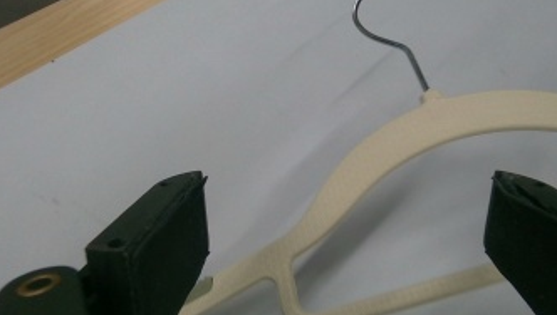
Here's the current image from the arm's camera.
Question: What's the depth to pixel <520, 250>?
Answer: The camera sees pixel <520, 250> at a depth of 7.8 cm.

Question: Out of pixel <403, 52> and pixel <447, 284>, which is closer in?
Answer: Depth-wise, of pixel <403, 52> and pixel <447, 284>, the nearer is pixel <447, 284>.

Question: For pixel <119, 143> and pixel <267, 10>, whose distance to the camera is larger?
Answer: Of pixel <119, 143> and pixel <267, 10>, the more distant from the viewpoint is pixel <267, 10>.

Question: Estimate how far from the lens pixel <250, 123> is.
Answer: The depth of pixel <250, 123> is 20.8 cm.

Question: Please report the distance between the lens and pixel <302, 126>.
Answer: The camera is separated from pixel <302, 126> by 20.4 cm.

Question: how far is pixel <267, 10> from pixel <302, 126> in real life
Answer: The distance of pixel <302, 126> from pixel <267, 10> is about 10.8 cm.

